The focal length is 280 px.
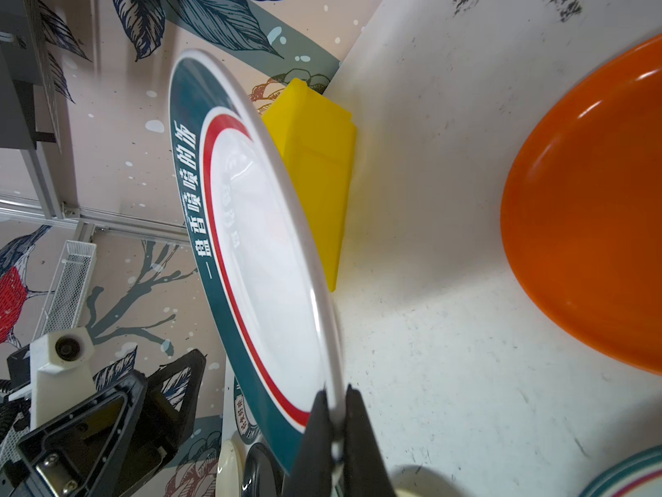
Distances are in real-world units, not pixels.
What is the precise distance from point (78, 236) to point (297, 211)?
0.87 m

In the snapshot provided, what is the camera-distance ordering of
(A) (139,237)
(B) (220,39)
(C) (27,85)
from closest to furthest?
1. (C) (27,85)
2. (B) (220,39)
3. (A) (139,237)

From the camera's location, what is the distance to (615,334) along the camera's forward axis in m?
0.13

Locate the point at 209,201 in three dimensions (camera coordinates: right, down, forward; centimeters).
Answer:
(-8.1, -3.0, 18.9)

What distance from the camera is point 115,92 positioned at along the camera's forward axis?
1.585ft

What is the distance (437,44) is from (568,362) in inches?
11.13

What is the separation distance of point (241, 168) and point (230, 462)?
23.83 inches

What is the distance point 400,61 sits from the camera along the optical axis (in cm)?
32.0

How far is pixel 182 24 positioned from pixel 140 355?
2.221 feet

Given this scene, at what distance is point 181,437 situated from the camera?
24.9 centimetres

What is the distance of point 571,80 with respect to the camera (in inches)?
6.90

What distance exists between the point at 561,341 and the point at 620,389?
0.03 metres

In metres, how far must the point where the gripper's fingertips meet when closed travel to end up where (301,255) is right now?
0.05

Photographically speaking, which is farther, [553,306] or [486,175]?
[486,175]

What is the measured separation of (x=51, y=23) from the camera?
1.292 feet

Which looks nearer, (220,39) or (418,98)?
(418,98)

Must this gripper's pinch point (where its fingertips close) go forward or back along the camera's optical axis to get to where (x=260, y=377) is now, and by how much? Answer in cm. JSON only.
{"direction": "forward", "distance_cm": 9.8}

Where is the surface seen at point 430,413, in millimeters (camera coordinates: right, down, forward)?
(81, 124, 225)

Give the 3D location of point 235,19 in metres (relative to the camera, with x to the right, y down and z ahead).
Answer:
(-0.138, -0.311, 0.404)

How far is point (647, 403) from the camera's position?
13.0 centimetres

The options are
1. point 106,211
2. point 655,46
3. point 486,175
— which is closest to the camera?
point 655,46

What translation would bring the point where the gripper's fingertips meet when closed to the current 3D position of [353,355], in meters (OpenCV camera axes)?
(0.024, 0.063, 0.219)

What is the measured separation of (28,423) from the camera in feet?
0.73

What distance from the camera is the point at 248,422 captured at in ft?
1.69

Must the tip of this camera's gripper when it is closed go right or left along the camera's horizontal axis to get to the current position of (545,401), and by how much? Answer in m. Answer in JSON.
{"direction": "right", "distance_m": 0.126}

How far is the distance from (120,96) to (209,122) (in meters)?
0.50

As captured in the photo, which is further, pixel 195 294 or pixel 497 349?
pixel 195 294
